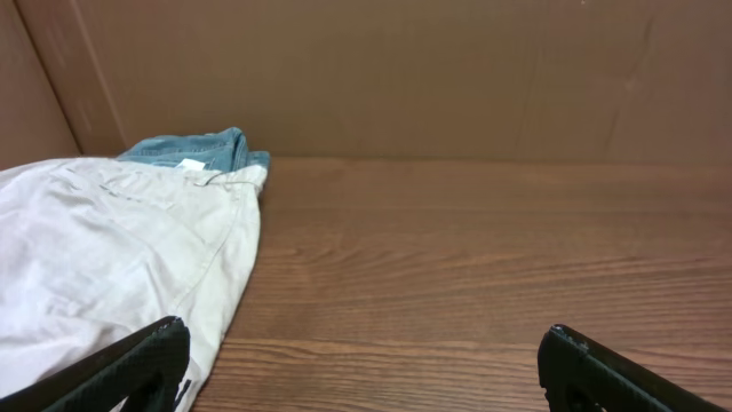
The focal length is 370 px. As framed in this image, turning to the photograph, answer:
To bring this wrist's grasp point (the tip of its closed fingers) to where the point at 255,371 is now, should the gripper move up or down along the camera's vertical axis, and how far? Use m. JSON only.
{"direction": "down", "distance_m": 0.090}

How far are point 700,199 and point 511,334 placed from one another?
41.7 centimetres

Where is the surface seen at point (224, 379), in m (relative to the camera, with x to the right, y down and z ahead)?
(-0.106, 0.127, 0.272)

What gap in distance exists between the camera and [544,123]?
0.588m

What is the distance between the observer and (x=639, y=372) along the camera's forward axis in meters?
0.067

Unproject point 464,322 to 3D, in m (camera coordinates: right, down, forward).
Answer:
(0.084, 0.100, 0.322)

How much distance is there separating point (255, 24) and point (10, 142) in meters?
0.413

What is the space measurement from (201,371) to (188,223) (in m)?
0.173

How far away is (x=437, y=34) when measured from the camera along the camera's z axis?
1.749ft

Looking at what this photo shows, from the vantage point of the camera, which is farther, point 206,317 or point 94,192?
point 94,192

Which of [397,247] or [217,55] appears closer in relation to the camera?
[397,247]

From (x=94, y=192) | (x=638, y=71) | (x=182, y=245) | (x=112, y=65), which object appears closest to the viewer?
(x=182, y=245)

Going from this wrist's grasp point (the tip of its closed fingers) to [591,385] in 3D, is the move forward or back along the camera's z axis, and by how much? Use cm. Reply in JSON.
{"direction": "back", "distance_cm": 2.0}

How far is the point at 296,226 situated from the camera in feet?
1.487

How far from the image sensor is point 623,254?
40.5 cm

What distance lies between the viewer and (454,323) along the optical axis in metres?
0.320

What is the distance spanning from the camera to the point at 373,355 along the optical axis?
0.291 m

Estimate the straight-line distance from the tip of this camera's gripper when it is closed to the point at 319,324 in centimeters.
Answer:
23.6

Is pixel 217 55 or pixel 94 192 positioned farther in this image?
pixel 217 55

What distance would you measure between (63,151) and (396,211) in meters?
0.607

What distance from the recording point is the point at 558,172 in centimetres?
59.1

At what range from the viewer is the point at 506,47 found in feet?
1.756

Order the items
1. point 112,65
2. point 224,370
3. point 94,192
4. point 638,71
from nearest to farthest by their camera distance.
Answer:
point 224,370 → point 94,192 → point 638,71 → point 112,65

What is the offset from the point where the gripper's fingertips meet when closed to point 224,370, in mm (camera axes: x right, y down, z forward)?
(-107, 90, 184)

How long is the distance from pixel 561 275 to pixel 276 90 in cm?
47.7

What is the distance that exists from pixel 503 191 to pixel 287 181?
0.318 metres

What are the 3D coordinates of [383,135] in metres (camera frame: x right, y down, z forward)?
(0.026, -0.118, 0.616)
